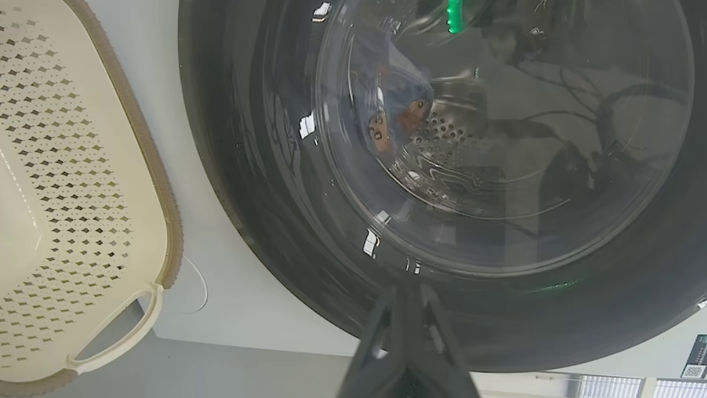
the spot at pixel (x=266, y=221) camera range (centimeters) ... 38.0
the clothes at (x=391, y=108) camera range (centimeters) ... 37.5
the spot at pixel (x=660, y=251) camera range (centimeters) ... 31.5
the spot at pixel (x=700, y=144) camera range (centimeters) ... 28.3
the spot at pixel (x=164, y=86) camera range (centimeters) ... 41.5
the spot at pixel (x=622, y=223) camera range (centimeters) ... 32.6
